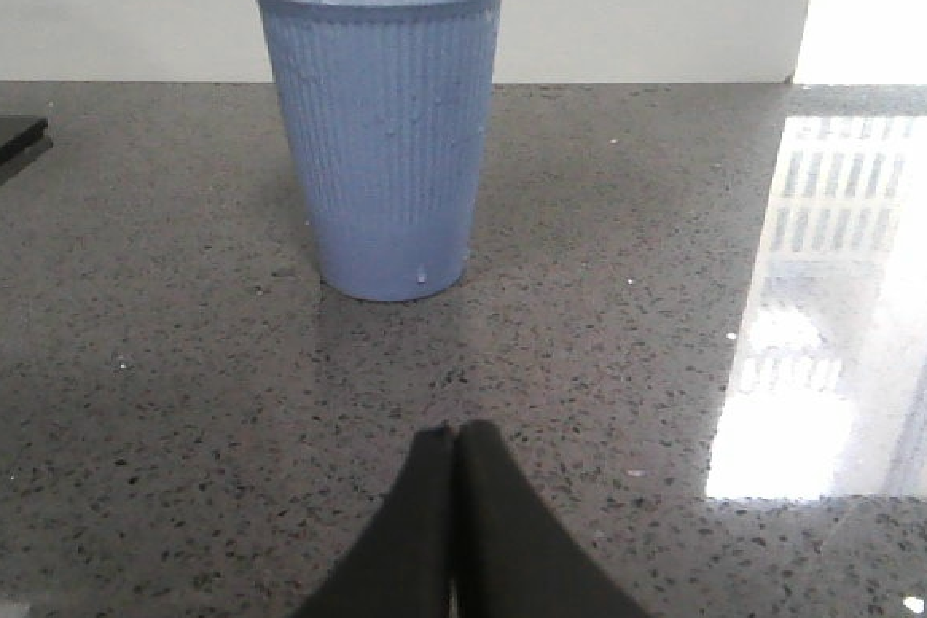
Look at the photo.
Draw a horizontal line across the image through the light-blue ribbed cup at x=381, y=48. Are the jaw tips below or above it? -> below
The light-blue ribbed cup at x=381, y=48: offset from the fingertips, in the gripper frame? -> left 22 mm, then up 52 mm, then forward 137 mm
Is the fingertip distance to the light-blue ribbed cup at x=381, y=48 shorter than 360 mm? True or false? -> true
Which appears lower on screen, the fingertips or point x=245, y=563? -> point x=245, y=563
